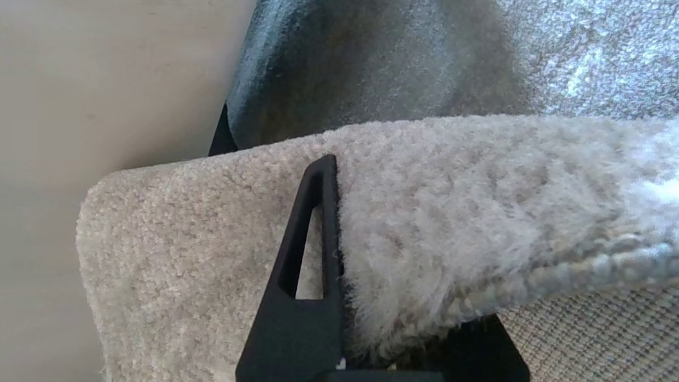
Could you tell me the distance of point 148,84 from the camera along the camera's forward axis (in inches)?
8.48

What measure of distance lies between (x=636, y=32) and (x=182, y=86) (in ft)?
0.939

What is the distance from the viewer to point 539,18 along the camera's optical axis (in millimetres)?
304

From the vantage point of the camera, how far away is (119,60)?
197 millimetres

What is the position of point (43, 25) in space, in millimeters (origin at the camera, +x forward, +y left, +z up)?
(168, 125, 70)

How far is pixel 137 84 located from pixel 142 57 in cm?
1.6

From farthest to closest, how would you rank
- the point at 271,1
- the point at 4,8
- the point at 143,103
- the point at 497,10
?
the point at 271,1, the point at 497,10, the point at 143,103, the point at 4,8

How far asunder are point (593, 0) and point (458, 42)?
0.098 metres

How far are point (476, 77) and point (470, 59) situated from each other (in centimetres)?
1.7

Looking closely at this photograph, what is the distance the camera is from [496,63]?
0.325m

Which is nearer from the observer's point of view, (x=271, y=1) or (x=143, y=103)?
(x=143, y=103)

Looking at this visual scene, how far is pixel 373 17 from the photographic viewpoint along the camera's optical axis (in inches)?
15.90

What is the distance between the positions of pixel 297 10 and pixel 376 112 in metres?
0.173

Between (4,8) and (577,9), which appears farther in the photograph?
(577,9)

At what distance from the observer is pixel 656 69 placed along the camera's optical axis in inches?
10.26

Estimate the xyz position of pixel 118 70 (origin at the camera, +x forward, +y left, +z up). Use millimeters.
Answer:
(200, 109, 60)

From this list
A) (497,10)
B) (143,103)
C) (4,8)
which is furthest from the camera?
(497,10)

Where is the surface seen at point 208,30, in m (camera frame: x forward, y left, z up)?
(0.213, 0.068, 0.085)

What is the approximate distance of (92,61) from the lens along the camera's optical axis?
190mm

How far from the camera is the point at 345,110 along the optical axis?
42.7cm

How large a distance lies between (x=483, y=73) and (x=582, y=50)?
0.230 ft

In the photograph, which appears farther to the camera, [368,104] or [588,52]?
[368,104]

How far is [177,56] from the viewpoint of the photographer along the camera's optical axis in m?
0.214
